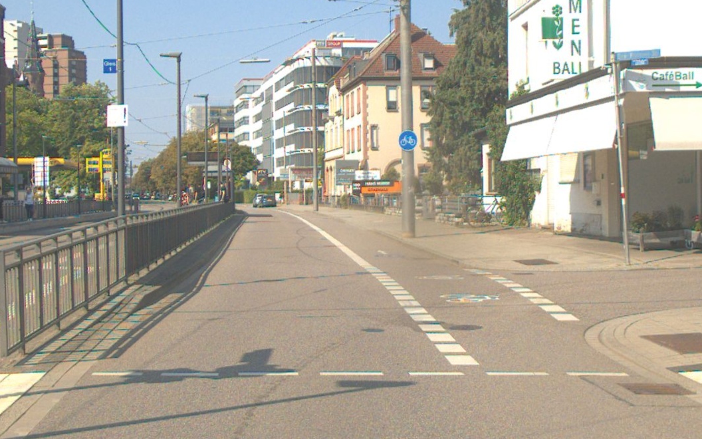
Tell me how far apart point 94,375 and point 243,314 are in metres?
4.37

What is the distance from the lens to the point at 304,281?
17777 millimetres

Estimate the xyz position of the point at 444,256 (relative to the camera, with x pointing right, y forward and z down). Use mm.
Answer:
(2104, 24439, 793)

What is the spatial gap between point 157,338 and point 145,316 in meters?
2.01

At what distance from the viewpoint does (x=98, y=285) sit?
1299 centimetres

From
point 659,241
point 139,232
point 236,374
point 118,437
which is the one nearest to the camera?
point 118,437

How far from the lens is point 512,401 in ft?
26.2

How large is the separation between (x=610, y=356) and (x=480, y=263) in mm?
11329

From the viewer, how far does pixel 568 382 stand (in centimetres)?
884

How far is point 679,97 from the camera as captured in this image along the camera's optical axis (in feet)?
66.9

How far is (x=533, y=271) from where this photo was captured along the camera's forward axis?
19.3 meters

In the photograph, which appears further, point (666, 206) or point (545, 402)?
point (666, 206)

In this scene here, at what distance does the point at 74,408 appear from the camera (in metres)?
7.51

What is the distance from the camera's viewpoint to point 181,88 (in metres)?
26.9

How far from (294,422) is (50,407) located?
174 centimetres

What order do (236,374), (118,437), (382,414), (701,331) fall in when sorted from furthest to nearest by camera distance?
(701,331)
(236,374)
(382,414)
(118,437)

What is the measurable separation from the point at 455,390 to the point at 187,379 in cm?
218

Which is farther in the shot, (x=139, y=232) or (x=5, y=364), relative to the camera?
(x=139, y=232)

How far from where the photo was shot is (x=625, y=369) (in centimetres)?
956

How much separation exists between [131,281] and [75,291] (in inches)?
170

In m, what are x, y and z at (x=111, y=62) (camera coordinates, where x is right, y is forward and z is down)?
(-3.61, 15.96, -2.25)

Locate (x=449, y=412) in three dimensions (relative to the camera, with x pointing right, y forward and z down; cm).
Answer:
(68, 751, 127)
